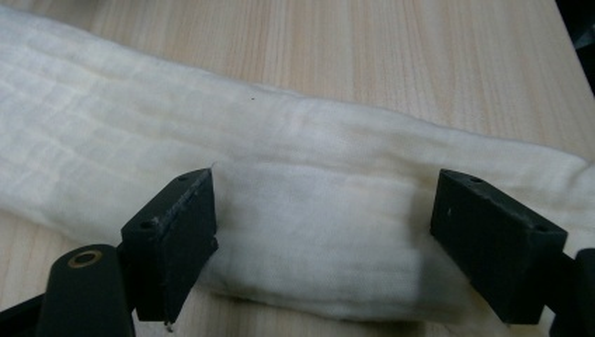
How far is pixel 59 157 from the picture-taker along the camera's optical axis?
11.6 cm

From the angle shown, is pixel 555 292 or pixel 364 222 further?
pixel 364 222

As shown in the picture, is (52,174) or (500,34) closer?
(52,174)

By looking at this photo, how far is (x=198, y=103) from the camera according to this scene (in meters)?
0.127

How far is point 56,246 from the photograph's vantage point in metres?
0.104

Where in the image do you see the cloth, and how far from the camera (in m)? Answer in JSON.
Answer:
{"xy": [141, 120], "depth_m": 0.123}

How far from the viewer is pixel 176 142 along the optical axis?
12.0 centimetres

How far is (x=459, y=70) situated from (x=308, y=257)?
0.355ft

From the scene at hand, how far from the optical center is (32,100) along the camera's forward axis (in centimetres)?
12.5

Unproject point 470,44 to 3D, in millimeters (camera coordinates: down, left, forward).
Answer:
(-59, -82, 143)

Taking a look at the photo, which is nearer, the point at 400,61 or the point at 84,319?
the point at 84,319

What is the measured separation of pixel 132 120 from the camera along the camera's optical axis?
12.3 centimetres

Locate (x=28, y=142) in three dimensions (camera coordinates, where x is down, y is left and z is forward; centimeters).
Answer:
(-1.0, 10.5, 11.8)

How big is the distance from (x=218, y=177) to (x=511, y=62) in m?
0.142

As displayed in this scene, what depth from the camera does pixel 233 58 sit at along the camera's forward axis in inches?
5.35

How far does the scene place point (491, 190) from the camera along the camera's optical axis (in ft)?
0.254

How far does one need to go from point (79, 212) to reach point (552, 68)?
8.20 inches
